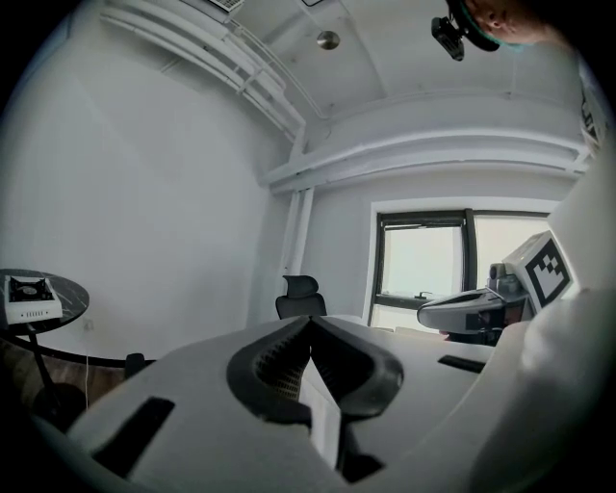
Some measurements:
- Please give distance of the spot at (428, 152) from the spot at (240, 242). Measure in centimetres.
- about 190.4 centimetres
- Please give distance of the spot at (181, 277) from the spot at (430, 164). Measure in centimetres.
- about 240.5 centimetres
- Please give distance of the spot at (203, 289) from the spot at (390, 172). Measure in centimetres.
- about 211.1 centimetres
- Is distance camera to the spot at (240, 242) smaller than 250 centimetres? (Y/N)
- Y
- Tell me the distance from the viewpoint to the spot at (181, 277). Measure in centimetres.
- about 100.6 centimetres
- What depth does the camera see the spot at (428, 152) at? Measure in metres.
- about 0.794 metres
